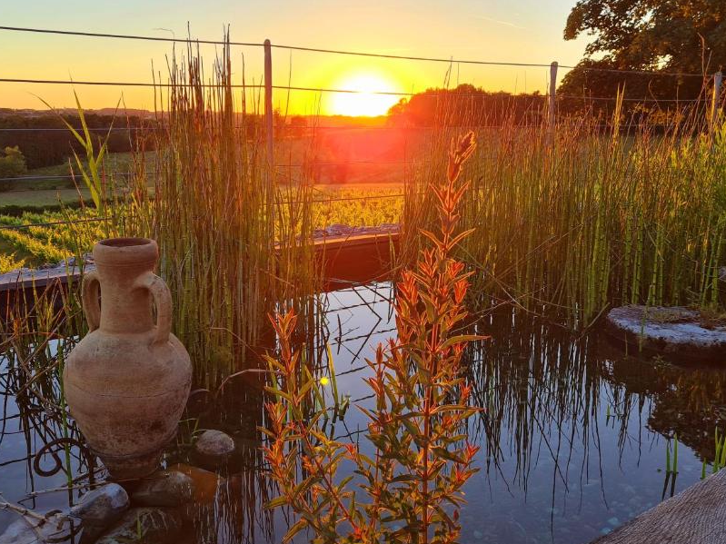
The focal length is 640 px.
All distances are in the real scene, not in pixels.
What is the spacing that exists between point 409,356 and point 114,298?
85 cm

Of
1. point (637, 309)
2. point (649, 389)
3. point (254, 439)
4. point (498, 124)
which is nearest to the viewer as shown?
point (254, 439)

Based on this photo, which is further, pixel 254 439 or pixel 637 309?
pixel 637 309

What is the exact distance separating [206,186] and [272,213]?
287 millimetres

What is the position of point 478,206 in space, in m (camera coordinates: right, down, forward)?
(0.54, -0.31, 2.99)

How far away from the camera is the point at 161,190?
198cm

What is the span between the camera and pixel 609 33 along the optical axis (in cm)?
1290

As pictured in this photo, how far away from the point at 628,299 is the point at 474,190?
0.90 metres

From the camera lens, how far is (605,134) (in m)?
3.08

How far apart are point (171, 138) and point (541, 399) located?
1443 mm

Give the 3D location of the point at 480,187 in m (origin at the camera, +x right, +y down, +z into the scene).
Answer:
(0.55, -0.40, 3.01)

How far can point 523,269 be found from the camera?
10.0 ft

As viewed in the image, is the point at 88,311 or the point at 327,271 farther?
the point at 327,271

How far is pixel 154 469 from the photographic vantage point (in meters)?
1.62

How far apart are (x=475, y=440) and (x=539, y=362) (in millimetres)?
708

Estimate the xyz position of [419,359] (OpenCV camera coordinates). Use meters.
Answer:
(0.07, 0.11, 0.84)

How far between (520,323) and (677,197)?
0.94 meters

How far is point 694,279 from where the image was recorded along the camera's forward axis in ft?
10.3

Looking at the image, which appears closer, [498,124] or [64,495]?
[64,495]

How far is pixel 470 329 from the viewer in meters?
2.69

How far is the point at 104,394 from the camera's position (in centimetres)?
146

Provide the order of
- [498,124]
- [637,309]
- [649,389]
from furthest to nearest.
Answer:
[498,124] → [637,309] → [649,389]

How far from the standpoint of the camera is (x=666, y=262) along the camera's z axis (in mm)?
3079
